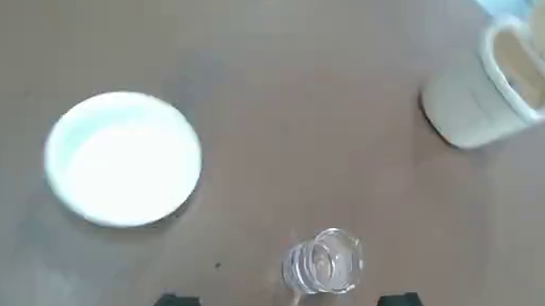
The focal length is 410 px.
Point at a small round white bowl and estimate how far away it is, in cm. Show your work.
Pixel: (123, 157)
Edge pixels: (123, 92), (123, 227)
Size in the image = 227 − 92 = 135 px
Actual size ≈ 12.0 cm
Depth = focal length × actual size ÷ size in the image = 410 × 12.0 ÷ 135 = 36.4 cm
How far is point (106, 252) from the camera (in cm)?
36.3
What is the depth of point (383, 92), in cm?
57.8
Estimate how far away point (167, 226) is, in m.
0.394
